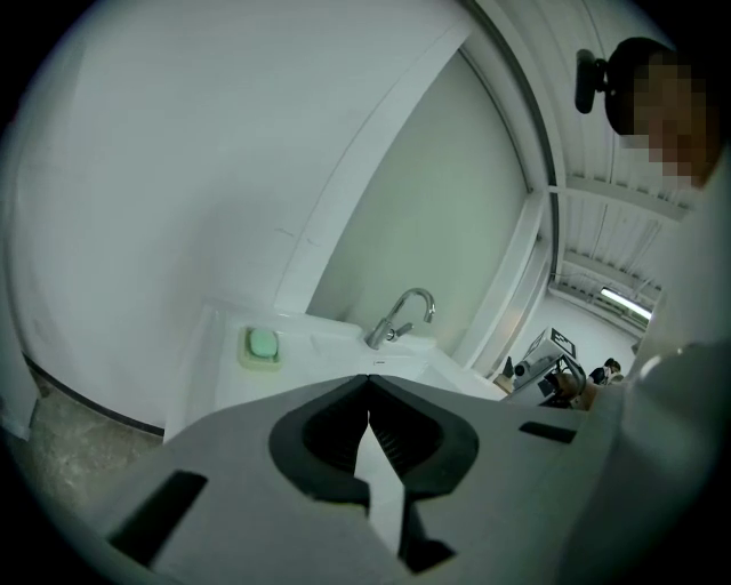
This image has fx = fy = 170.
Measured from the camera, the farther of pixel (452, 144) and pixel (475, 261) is pixel (475, 261).
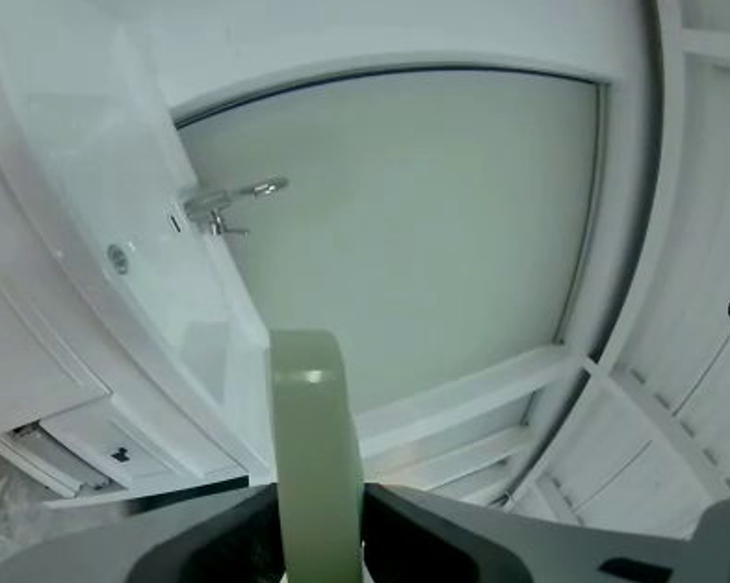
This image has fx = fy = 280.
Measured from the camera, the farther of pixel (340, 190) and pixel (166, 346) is pixel (340, 190).
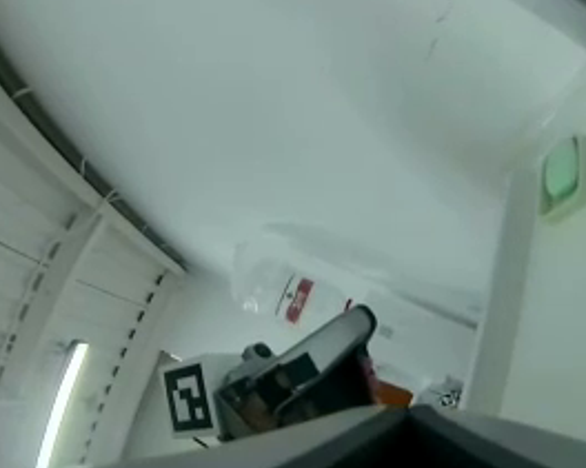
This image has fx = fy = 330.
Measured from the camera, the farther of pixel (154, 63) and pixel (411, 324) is pixel (411, 324).
